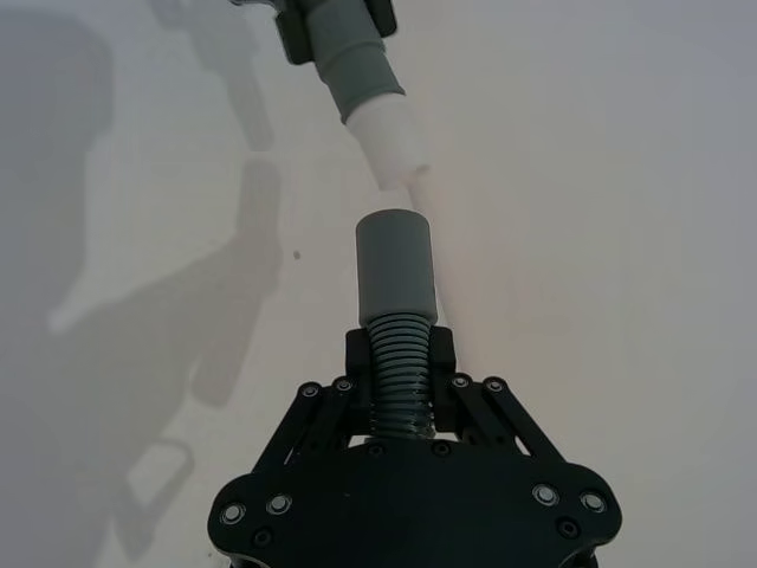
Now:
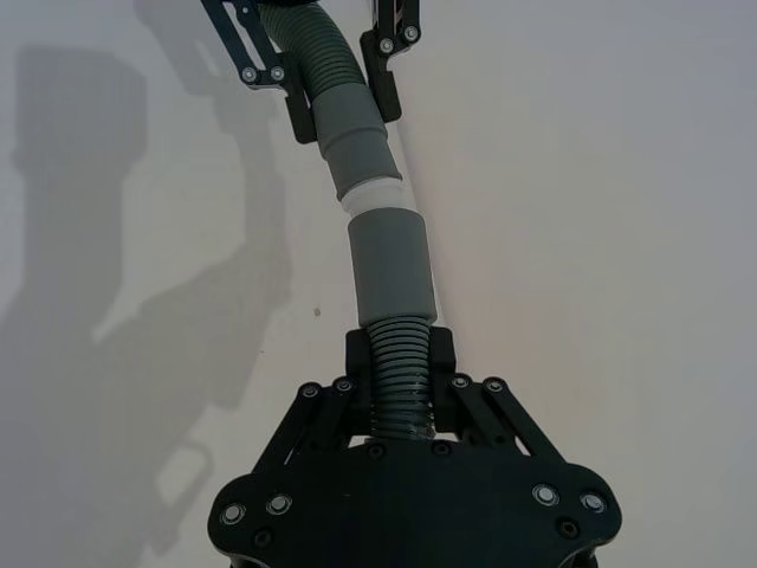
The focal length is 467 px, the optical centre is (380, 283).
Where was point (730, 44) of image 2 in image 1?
out of view
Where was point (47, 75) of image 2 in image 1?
out of view
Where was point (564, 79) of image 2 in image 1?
out of view
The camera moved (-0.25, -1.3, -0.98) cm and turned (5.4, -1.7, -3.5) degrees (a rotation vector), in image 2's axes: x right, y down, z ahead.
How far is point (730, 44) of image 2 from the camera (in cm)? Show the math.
In image 1: out of view, so can't triangulate
Depth by eye: about 33.9 cm
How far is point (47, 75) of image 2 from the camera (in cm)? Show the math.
In image 1: out of view, so can't triangulate
Depth by eye: about 22.0 cm
